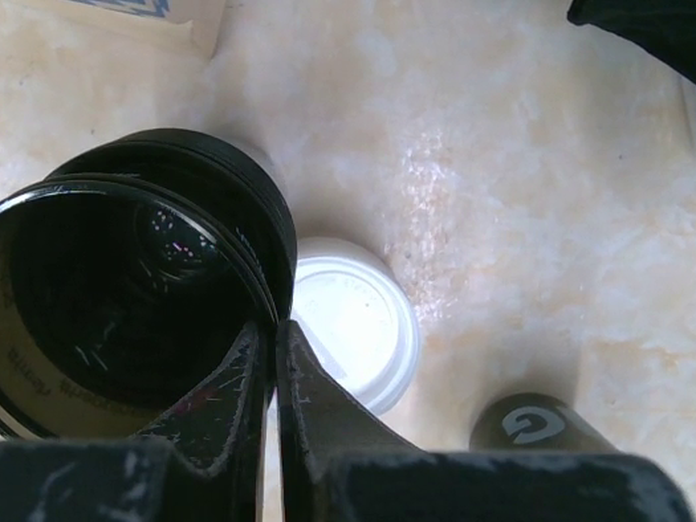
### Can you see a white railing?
no

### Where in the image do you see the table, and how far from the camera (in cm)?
column 521, row 200, 30.8 centimetres

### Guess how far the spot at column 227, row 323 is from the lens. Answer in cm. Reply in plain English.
About 18.8 centimetres from the camera.

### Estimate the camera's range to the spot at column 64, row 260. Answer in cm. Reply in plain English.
17.2 centimetres from the camera.

